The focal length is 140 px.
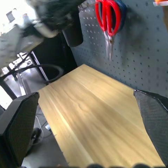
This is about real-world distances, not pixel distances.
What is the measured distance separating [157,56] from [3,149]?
0.342 metres

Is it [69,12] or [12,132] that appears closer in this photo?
[12,132]

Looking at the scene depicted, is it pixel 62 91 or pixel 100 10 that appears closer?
pixel 100 10

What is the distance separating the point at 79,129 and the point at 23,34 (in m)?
0.284

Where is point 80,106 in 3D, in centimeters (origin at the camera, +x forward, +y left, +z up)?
(46.6, 1.2, -7.5)

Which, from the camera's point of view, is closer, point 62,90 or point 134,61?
point 134,61

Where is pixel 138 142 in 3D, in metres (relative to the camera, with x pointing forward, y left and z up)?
(0.320, -0.123, -0.133)

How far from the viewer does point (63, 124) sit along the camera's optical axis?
16.68 inches

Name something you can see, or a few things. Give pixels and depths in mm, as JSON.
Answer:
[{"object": "red-handled scissors", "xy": [107, 13], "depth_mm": 317}]

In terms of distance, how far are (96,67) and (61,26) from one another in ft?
1.358

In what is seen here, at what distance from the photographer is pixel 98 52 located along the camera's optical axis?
534 mm

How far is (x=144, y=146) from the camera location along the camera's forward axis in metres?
0.311

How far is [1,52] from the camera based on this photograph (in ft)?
0.781

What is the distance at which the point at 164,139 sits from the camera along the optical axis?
0.243 ft

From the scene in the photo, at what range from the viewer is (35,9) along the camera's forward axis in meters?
0.212

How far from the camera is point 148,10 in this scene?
279mm

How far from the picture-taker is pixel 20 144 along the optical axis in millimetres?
69

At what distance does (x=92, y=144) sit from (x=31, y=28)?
0.295 metres
